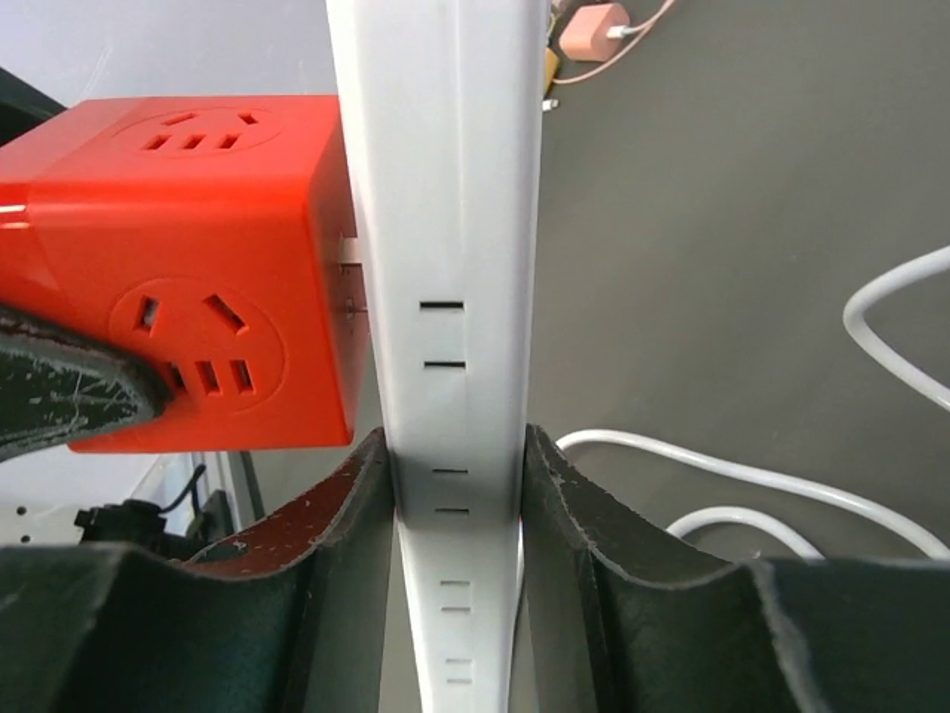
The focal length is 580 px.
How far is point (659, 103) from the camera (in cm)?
42.4
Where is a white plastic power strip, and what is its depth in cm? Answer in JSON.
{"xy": [437, 75], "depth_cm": 8.2}
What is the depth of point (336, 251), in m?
0.107
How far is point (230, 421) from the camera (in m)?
0.113
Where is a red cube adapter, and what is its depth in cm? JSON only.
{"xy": [172, 229], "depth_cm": 9.0}
